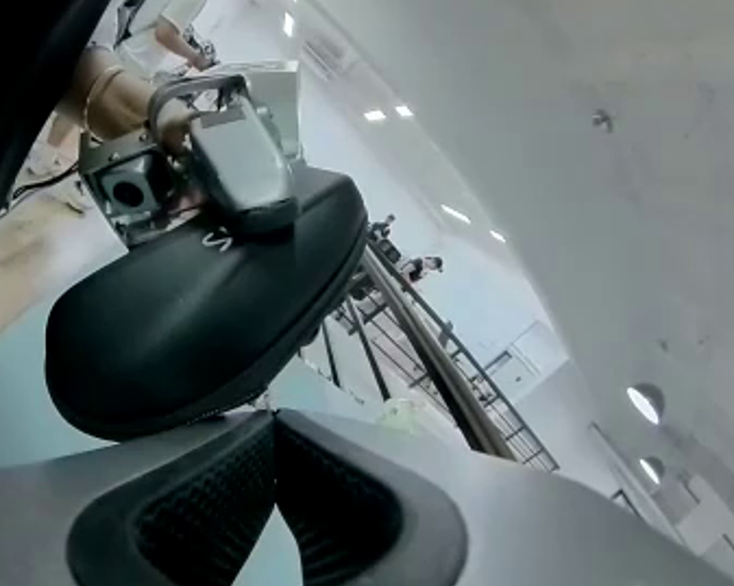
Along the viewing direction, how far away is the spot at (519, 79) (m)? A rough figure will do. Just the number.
2.8

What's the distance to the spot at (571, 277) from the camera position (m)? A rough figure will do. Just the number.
4.2

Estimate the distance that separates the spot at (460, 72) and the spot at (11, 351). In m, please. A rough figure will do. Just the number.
3.6

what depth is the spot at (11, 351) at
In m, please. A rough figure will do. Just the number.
0.2

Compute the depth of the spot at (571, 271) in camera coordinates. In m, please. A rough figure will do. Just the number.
4.2

